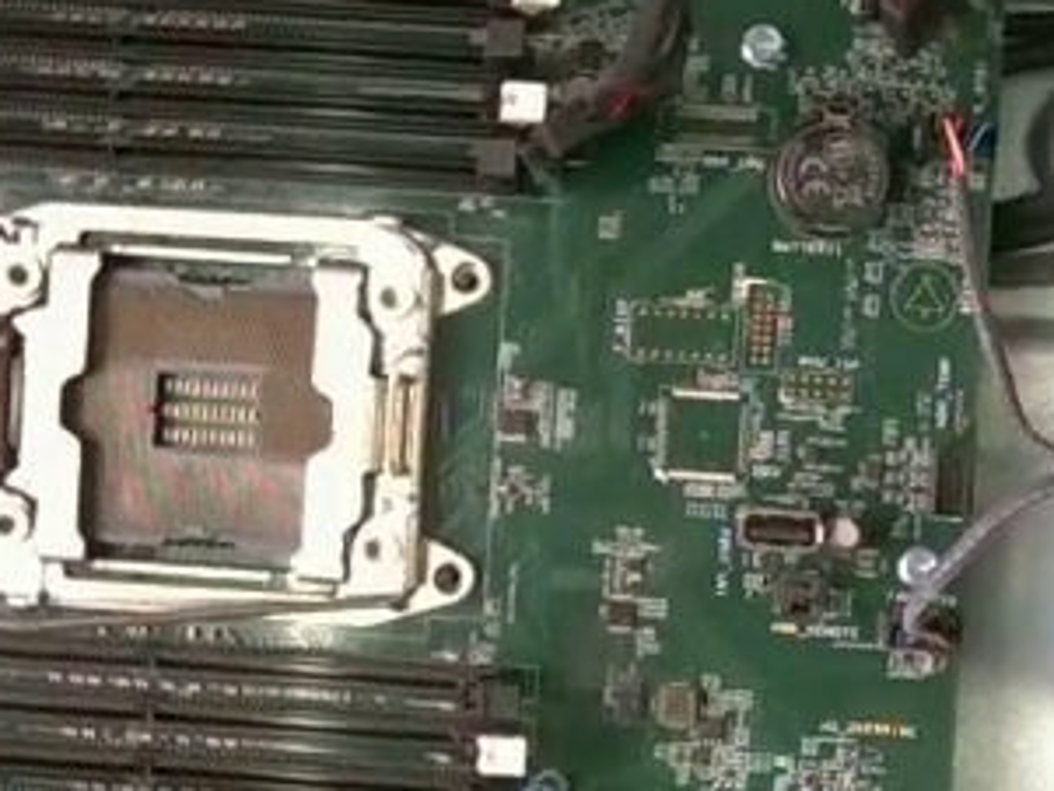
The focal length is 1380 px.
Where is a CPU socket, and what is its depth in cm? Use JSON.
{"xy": [197, 425], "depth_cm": 25.8}
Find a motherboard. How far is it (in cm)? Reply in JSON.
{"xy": [267, 554], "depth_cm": 25.7}
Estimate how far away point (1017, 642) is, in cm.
27.3
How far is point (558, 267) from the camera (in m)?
0.258
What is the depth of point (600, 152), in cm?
25.8
